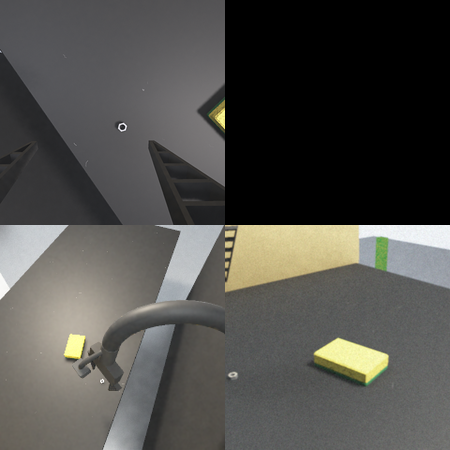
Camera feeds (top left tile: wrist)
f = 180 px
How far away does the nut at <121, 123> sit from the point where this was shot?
0.285 m
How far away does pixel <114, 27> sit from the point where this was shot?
0.268 m
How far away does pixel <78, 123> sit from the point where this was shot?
0.291 m
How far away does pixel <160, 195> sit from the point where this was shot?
0.315 m
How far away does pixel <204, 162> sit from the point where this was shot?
0.307 m
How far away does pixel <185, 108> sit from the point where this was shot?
0.291 m
